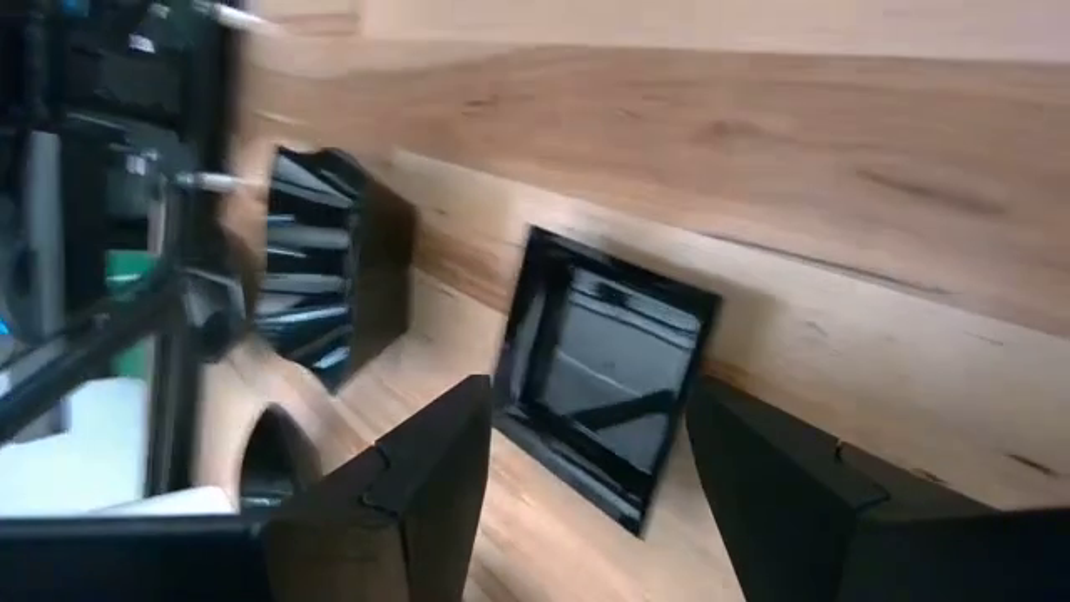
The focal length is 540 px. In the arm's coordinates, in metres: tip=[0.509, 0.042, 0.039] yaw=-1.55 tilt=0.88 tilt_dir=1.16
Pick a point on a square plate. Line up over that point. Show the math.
Square plate: pixel (606, 372)
Going straight down, the gripper lands at: (705, 371)
Error right in the picture ≈ -0.024 m
Error up in the picture ≈ -0.003 m
Picture right, in the arm's axes = (cos(yaw), sin(yaw)) = (cos(-1.55), sin(-1.55)) = (0.021, -1.000)
Picture up, in the arm's axes = (-sin(yaw), cos(yaw)) = (1.000, 0.021)
Move = error right × picture right + error up × picture up = -0.024 × (0.021, -1.000) + (-0.003) × (1.000, 0.021) = (-0.004, 0.024) m
New position = tip + move = (0.509, 0.042) + (-0.004, 0.024) = (0.505, 0.066) m
Distance to move = √((-0.004)² + 0.024²) = 0.024 m
Lined up already (within 0.02 m)? 0.024 ≥ 0.02, so no
